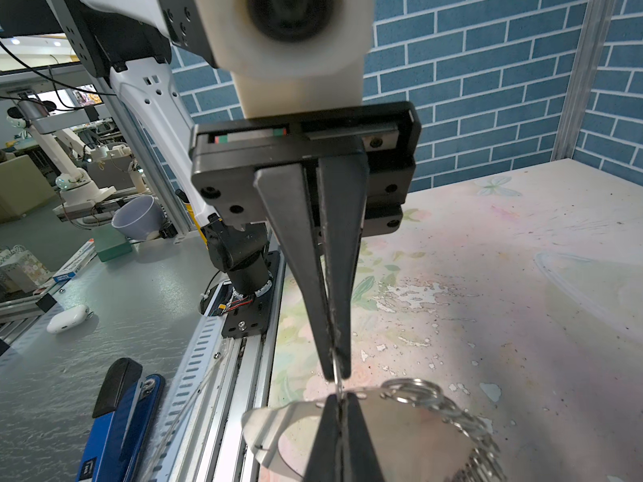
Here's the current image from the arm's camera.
Operator: Is point (183, 403) more remote from the camera than point (586, 431)? Reply YES or NO.
Robot: YES
Operator: If I drew a straight line from point (183, 403) to point (492, 56), how long would it be? Reply in plain English.
Robot: approx 821 mm
Operator: How far does point (510, 50) lie from the point of view of this shot? Reply in plain English.
Robot: About 576 mm from the camera.
Operator: Can you tell how far point (492, 56) is from the camera? Reply in plain English.
Robot: Approximately 580 mm.
Operator: Estimate the distance that separates point (553, 365) and point (147, 424). Reply in plain English.
Robot: Somewhere around 468 mm.
Operator: So how far is point (586, 431) from point (510, 50)? Reply in plain English.
Robot: roughly 669 mm
Operator: Is point (147, 424) in excess of 200 mm from the lens? Reply YES or NO.
Robot: YES
Operator: How far into the scene is point (95, 397), counting from the camera? Reply in plain English.
Robot: Around 391 mm.
